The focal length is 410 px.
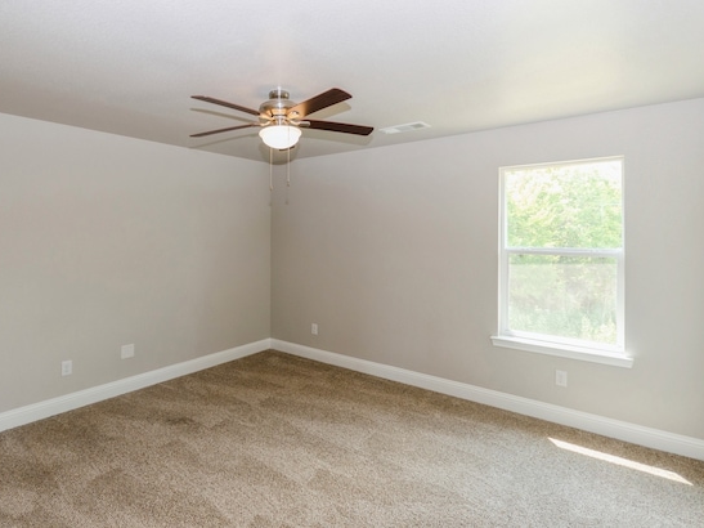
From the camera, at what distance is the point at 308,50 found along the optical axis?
2.07 metres

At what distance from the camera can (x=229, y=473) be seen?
2622 mm

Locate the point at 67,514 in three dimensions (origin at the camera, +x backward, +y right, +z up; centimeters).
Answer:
(-217, -155, -137)

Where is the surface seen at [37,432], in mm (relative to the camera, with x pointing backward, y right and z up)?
(-3056, -2421, -1293)

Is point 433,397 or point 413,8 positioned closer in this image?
point 413,8

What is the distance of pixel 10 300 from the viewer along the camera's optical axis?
312 cm

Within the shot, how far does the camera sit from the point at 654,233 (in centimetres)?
305

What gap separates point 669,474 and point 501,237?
1.99m

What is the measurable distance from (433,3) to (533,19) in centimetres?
48

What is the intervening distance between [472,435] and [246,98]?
297cm

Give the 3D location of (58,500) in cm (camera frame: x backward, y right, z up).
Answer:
(-228, -168, -135)

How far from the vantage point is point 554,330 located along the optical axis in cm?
357

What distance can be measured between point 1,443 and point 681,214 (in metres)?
5.08

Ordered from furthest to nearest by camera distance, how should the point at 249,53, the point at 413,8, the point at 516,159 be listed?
the point at 516,159 → the point at 249,53 → the point at 413,8

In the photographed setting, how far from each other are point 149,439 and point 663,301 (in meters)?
3.85

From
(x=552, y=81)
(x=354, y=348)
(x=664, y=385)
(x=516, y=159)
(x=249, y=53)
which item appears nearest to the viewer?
(x=249, y=53)

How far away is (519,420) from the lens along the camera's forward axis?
3.51 meters

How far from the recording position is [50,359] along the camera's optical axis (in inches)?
132

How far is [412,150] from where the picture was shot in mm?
4162

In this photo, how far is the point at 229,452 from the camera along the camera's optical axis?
2.86 metres

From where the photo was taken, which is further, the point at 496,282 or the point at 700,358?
the point at 496,282

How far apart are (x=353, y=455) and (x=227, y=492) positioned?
89 centimetres
